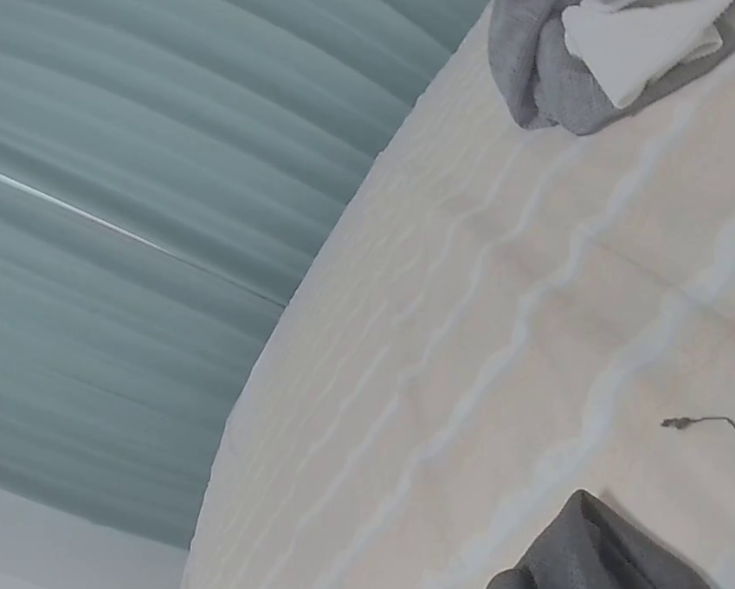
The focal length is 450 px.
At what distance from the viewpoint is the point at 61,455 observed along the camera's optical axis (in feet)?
6.34

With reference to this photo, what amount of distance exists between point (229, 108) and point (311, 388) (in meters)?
1.15

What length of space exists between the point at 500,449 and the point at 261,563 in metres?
0.38

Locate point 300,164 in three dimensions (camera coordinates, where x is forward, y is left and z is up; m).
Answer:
(1.473, 0.212, 0.413)

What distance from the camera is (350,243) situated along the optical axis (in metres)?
0.85

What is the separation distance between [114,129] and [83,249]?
0.44m

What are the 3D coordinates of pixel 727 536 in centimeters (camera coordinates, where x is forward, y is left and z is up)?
(7.5, -8.8, -5.3)

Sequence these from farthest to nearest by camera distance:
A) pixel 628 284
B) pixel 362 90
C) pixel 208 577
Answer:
pixel 362 90
pixel 208 577
pixel 628 284

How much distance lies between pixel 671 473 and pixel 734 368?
0.04 metres

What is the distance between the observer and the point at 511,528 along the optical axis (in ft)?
0.47

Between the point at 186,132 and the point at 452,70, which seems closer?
the point at 452,70

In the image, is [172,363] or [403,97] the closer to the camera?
[403,97]

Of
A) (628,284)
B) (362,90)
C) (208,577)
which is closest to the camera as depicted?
(628,284)

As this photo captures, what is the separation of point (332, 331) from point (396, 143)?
0.60 metres

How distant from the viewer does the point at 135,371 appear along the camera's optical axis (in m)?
1.78

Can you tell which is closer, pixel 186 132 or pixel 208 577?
pixel 208 577

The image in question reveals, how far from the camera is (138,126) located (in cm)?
142.9

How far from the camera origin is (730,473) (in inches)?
3.35

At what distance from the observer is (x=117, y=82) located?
53.98 inches

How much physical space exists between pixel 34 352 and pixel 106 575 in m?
1.20

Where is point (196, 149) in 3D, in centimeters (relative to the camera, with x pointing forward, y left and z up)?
(146.0, 54.4, 47.7)

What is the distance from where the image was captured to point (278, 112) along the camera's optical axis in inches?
55.77

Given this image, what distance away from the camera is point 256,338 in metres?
1.71
